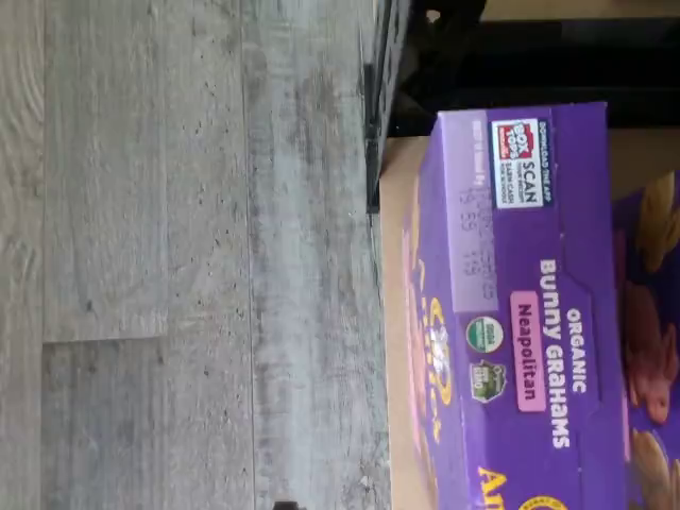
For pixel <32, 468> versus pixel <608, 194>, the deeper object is pixel <32, 468>.
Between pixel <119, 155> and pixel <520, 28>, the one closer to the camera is pixel <520, 28>.
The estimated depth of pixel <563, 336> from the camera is 17.2 cm.
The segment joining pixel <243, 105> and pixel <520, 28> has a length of 21.8 cm.
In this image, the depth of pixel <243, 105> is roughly 46.3 cm.
